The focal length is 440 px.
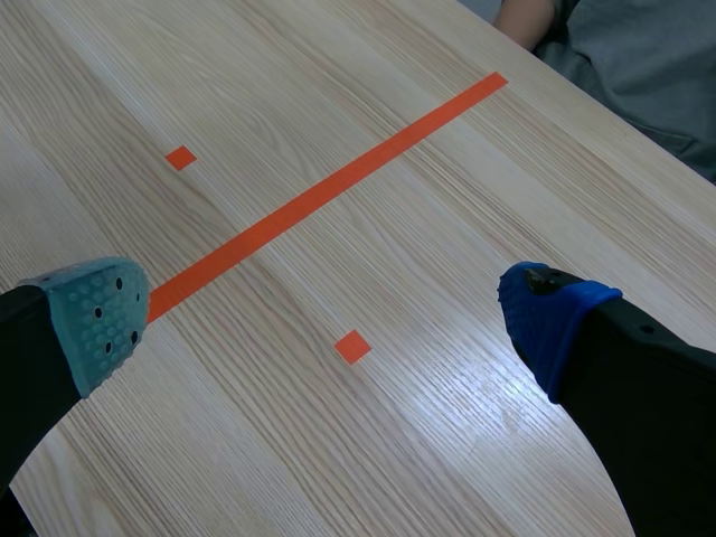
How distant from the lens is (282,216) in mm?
358

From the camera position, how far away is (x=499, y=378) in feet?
1.051

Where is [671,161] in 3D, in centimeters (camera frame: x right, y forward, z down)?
(32.2, 45.3, -11.1)

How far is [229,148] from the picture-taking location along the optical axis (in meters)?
0.383

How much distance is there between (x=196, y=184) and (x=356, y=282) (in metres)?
0.157

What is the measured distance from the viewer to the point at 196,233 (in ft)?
1.118

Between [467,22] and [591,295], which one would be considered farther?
[467,22]

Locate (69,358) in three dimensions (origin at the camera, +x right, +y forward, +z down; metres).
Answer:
(-0.058, 0.086, 0.018)

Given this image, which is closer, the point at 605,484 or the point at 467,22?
the point at 605,484

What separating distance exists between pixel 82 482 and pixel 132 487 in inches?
1.15

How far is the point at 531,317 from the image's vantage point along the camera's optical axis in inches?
3.96

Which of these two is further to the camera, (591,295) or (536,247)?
(536,247)

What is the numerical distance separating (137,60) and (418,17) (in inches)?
12.23

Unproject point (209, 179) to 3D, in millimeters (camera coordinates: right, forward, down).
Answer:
(-130, 365, -73)

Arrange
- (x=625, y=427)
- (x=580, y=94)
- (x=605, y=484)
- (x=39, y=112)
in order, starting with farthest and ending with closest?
(x=580, y=94), (x=39, y=112), (x=605, y=484), (x=625, y=427)

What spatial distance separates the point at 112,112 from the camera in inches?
15.10

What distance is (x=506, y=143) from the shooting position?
16.97 inches

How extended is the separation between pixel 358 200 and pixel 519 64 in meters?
0.276

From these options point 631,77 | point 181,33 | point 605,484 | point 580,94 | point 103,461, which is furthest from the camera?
point 631,77

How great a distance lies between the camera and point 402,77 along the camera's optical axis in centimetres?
45.4

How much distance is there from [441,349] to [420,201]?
0.435ft

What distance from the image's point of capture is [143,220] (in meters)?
0.340

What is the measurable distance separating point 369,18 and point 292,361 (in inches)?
15.73
